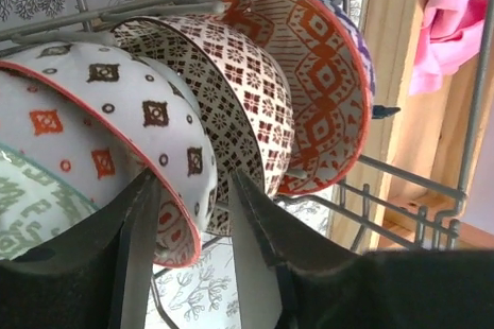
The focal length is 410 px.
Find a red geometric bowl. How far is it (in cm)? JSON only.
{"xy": [320, 78], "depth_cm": 23.5}
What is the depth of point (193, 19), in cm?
17.6
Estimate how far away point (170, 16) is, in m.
0.173
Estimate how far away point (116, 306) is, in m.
0.084
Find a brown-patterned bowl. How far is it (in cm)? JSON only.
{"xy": [235, 82], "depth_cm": 15.2}
